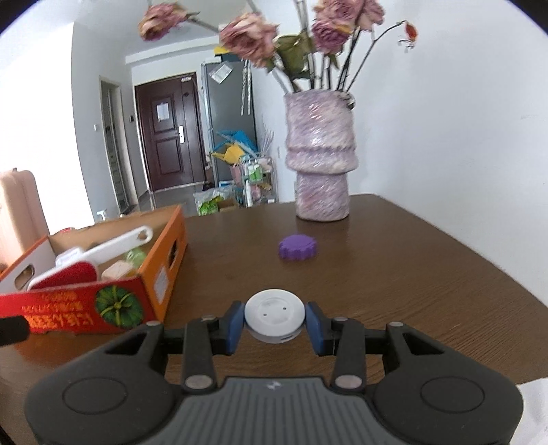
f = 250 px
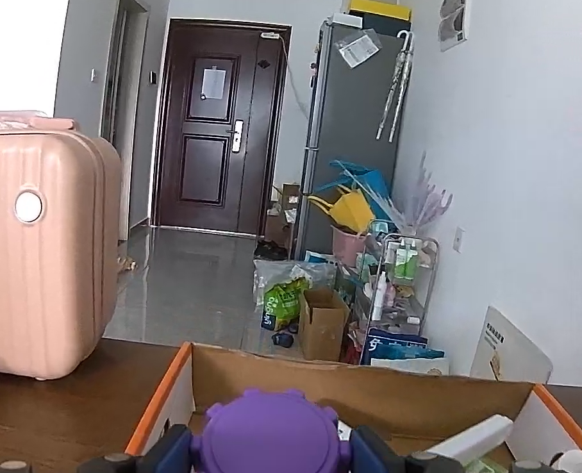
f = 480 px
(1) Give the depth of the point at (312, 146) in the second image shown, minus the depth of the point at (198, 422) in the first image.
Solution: 297.3 centimetres
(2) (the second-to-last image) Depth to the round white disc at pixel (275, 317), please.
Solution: around 13.8 centimetres
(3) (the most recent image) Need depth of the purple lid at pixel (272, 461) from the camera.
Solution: around 12.9 centimetres
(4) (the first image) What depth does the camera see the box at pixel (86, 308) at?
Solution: around 21.5 centimetres
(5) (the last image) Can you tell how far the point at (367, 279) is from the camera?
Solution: around 220.1 centimetres
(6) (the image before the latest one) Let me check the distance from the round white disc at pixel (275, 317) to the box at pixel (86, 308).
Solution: around 22.1 centimetres
